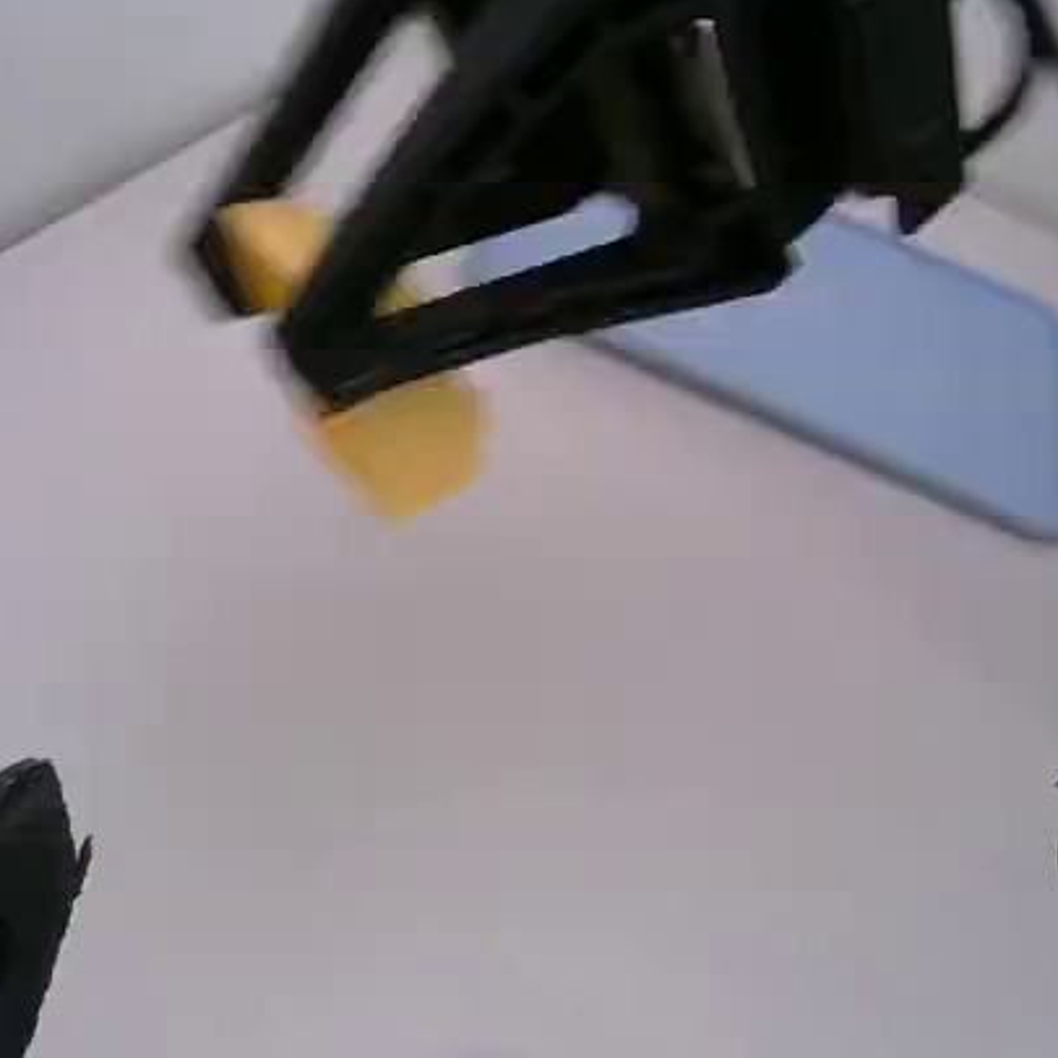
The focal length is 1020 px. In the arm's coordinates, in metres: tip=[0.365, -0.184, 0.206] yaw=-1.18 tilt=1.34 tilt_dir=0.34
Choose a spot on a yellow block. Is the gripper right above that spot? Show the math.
Yellow block: pixel (405, 444)
Going straight down, the gripper lands: below the picture
Error right in the picture ≈ -0.023 m
Error up in the picture ≈ 0.082 m
Picture right, in the arm's axes = (cos(yaw), sin(yaw)) = (cos(-1.18), sin(-1.18)) = (0.381, -0.925)
Picture up, in the arm's axes = (-sin(yaw), cos(yaw)) = (0.925, 0.381)
Move = error right * picture right + error up * picture up = -0.023 * (0.381, -0.925) + 0.082 * (0.925, 0.381) = (0.067, 0.053) m
New position = tip + move = (0.365, -0.184) + (0.067, 0.053) = (0.432, -0.131) m
Length of the move = sqrt(0.067^2 + 0.053^2) = 0.085 m
Lined up (within 0.02 m)? 0.085 >= 0.02, so no
